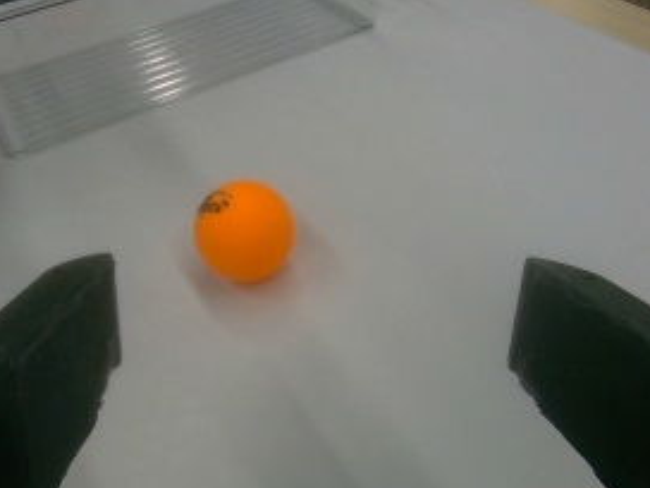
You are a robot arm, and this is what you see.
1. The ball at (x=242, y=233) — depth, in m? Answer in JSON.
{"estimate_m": 0.190}
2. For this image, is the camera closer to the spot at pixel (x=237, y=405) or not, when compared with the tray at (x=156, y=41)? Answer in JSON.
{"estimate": true}
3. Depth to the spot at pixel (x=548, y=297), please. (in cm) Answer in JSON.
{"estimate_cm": 8.9}
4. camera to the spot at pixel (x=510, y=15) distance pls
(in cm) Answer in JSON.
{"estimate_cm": 37.3}
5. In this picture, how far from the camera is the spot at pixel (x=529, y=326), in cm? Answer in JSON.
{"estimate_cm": 9.3}
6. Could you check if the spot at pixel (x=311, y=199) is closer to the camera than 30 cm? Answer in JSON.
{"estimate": true}
